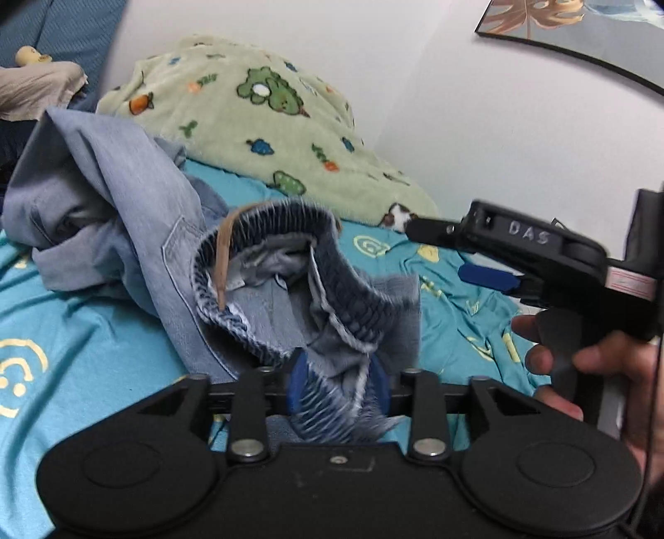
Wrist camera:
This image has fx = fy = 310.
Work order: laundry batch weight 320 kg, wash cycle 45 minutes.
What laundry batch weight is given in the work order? The laundry batch weight is 320 kg.
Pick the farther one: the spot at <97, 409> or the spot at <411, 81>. spot at <411, 81>
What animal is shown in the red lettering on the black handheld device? The lettering on the device is white rather than red, and it reads "DAS" instead of showing an animal.
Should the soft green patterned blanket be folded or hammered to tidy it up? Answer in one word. Folded
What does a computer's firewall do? It monitors network traffic and blocks connections that aren't allowed by its rules.
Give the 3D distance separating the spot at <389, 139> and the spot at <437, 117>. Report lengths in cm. 28.3
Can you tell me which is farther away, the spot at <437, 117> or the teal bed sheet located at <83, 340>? spot at <437, 117>
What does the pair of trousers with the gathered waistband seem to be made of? They seem to be made of denim.
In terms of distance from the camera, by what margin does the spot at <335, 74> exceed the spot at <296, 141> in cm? 42.0
